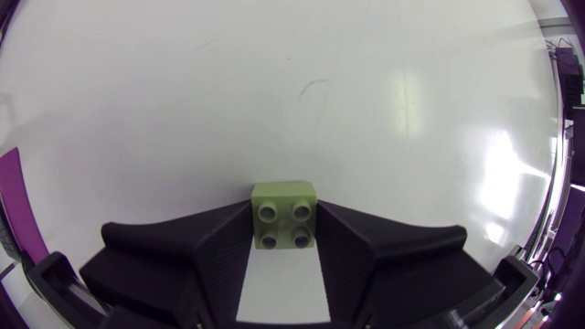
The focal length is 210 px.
depth of point (x=406, y=127) (centimeters): 11.7
point (x=175, y=42) camera range (centimeters): 9.8
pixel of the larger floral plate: no larger floral plate visible
pixel of the light green duplo brick: (x=284, y=215)
